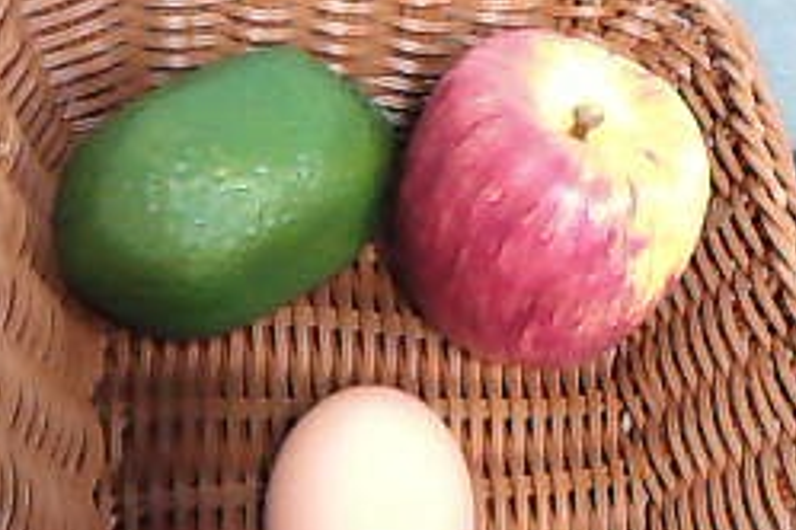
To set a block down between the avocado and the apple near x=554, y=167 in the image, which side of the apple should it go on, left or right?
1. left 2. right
1. left
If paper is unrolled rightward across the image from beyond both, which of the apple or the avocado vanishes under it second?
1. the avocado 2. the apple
2. the apple
